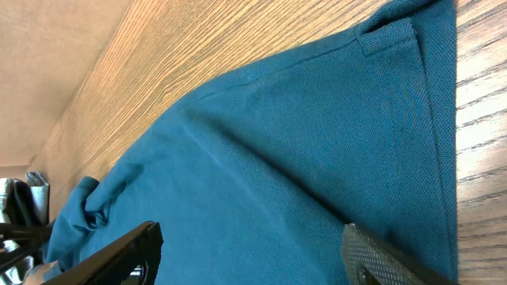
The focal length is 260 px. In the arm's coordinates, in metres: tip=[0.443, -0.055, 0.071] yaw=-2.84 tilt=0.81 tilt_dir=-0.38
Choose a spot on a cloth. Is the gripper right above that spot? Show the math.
Cloth: pixel (302, 147)
Going straight down, the gripper lands at: (333, 204)
Offset right in the picture ≈ -0.021 m
Offset up in the picture ≈ 0.035 m
Picture right, in the arm's axes = (cos(yaw), sin(yaw)) = (cos(-2.84), sin(-2.84)) = (-0.955, -0.297)
Picture up, in the arm's axes = (-sin(yaw), cos(yaw)) = (0.297, -0.955)
Move = offset right × picture right + offset up × picture up = -0.021 × (-0.955, -0.297) + 0.035 × (0.297, -0.955) = (0.030, -0.027) m
New position = tip + move = (0.443, -0.055) + (0.030, -0.027) = (0.473, -0.082) m
Distance to move = √(0.030² + (-0.027)²) = 0.040 m
Lined up (within 0.02 m)? 0.040 ≥ 0.02, so no
